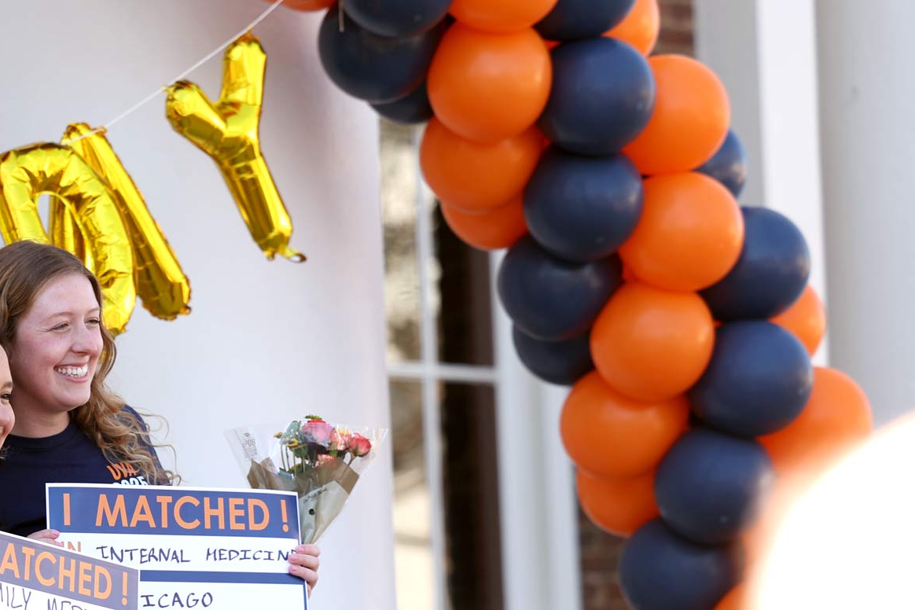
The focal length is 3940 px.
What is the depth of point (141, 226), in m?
7.137
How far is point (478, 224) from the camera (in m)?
7.867
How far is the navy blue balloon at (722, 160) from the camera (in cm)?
796.1
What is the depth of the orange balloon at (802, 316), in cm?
800.0
